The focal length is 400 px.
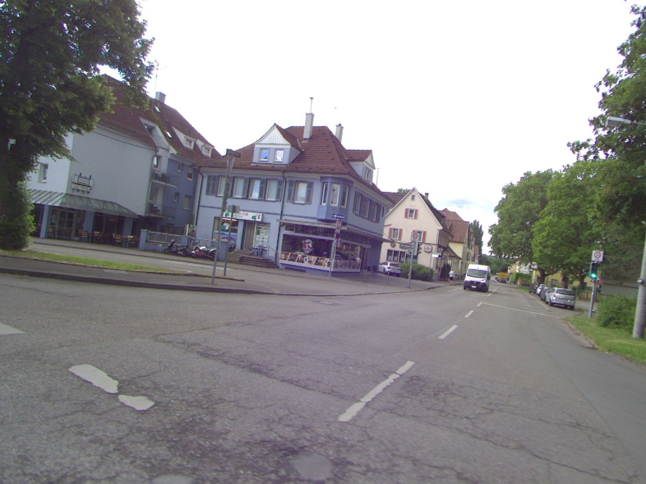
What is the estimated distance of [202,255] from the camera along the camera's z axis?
28460 mm

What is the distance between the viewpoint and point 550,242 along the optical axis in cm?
4915

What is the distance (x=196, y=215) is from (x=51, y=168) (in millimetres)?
10610

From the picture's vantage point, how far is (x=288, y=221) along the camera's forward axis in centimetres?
3068

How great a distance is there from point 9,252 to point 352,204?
21476 mm

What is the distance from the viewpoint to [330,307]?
12155 mm

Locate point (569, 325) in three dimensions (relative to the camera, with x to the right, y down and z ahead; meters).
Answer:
(11.60, 3.78, 17.90)

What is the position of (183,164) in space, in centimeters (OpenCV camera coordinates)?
(-1353, -726, 4004)

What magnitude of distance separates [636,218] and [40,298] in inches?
1073

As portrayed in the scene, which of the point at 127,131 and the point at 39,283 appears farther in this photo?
the point at 127,131

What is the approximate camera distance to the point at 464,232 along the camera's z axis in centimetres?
7315

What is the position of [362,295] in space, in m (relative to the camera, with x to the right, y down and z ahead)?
(1.79, 2.31, 17.69)

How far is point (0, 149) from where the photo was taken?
14.0 metres

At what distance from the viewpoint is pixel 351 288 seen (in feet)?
69.9

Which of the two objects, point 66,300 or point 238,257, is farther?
point 238,257

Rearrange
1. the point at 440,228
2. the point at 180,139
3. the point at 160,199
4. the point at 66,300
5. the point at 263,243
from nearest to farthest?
the point at 66,300 → the point at 263,243 → the point at 160,199 → the point at 180,139 → the point at 440,228

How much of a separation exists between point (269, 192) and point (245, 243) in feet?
14.5

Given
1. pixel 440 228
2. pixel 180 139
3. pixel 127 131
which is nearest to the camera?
pixel 127 131

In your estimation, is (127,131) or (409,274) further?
(409,274)

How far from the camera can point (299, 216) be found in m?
30.3

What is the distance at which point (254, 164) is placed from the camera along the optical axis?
108 feet

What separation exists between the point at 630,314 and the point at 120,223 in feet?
136

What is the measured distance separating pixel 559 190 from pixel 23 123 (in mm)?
60416
